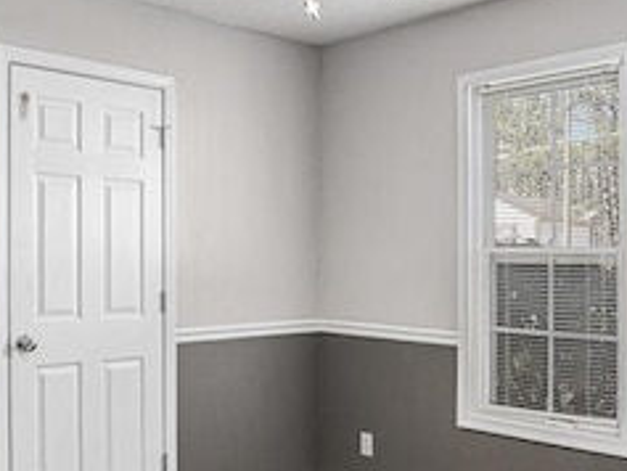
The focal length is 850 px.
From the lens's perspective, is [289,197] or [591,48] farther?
[289,197]

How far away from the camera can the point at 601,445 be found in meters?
3.62

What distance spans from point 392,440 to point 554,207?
142 centimetres

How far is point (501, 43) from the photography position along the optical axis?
4043mm

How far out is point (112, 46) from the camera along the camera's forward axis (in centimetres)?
385

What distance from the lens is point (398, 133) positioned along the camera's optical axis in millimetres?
4458

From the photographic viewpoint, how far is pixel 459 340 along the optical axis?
412cm

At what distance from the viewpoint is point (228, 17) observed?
14.0ft

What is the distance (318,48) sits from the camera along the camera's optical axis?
4879mm

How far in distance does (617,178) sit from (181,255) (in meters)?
1.98

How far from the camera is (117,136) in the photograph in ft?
12.7

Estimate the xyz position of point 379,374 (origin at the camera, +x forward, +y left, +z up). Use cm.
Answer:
(447, -33, -73)

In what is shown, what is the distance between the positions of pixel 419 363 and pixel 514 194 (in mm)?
951

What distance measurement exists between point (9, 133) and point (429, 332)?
86.8 inches

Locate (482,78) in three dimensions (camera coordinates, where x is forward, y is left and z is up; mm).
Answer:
(4087, -765, 723)

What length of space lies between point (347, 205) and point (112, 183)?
4.61ft

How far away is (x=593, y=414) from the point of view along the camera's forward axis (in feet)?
12.2

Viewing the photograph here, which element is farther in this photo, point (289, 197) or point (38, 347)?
point (289, 197)

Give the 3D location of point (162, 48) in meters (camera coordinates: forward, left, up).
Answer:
(4.08, 0.74, 0.90)

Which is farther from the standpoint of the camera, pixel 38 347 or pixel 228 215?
pixel 228 215

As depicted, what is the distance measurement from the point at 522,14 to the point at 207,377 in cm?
225
